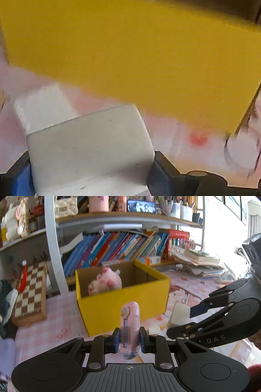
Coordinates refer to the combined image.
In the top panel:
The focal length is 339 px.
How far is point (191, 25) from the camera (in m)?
0.22
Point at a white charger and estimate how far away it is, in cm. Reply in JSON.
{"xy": [44, 109], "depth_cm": 27.7}
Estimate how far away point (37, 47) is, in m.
0.31
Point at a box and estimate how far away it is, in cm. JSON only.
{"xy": [139, 44], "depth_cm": 25.4}
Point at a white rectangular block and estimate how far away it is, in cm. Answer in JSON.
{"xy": [91, 159], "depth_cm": 12.3}
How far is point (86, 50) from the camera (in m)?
0.28
